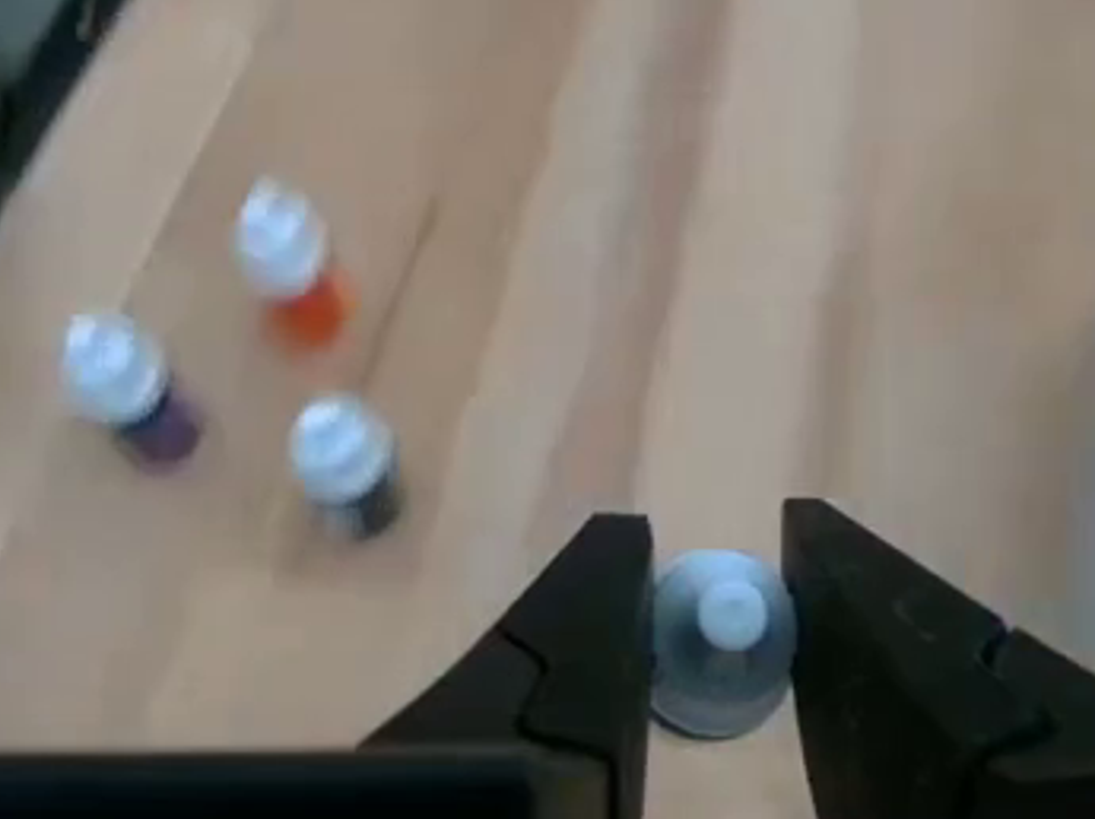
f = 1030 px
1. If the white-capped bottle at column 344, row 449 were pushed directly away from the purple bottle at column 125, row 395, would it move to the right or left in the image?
Right.
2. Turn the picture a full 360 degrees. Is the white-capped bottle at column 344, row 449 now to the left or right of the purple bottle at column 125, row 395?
Right.
